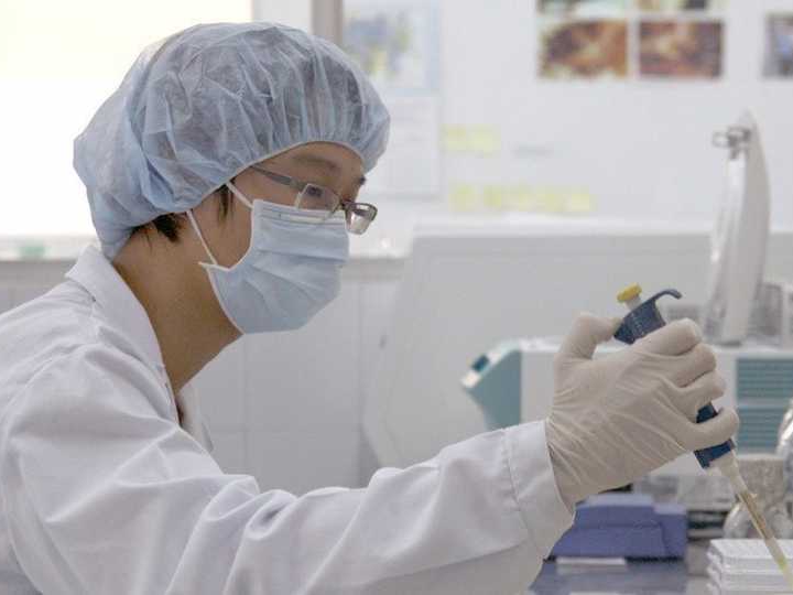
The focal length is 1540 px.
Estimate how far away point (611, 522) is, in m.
2.018
